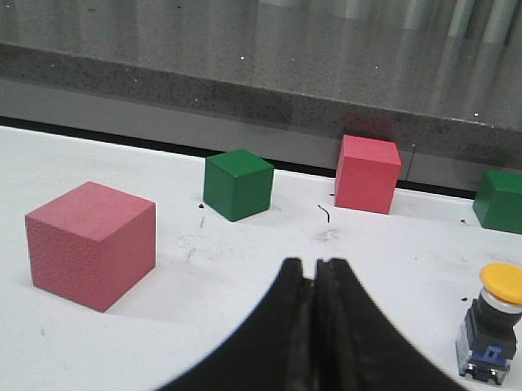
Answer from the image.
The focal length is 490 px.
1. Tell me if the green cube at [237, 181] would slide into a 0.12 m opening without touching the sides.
yes
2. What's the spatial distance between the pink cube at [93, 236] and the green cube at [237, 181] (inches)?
~6 in
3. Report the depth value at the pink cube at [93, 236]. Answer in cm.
The camera is 32 cm from the pink cube at [93, 236].
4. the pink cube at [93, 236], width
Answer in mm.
94 mm
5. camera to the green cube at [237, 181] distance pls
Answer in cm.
The depth is 45 cm.
